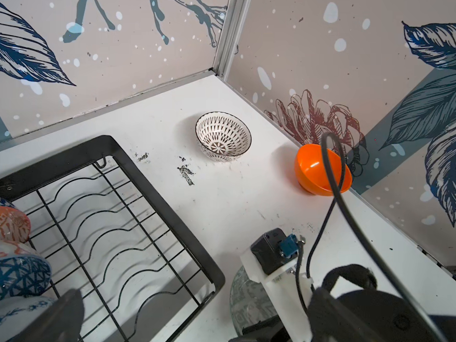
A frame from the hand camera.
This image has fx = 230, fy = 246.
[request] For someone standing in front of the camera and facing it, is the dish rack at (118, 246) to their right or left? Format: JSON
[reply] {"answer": "right"}
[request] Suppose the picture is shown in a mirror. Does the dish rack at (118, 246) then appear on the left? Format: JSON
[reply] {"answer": "no"}
